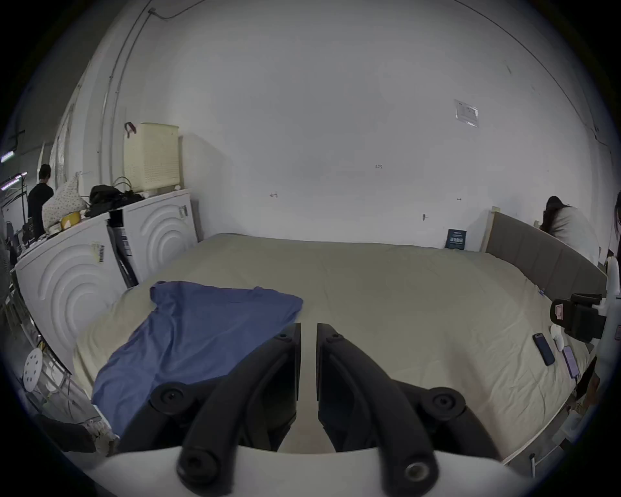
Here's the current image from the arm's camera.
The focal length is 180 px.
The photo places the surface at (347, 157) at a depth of 978 mm.
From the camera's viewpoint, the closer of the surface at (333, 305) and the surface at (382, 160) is the surface at (333, 305).
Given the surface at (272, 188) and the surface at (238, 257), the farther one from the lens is the surface at (272, 188).
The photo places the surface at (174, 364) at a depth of 301 mm.
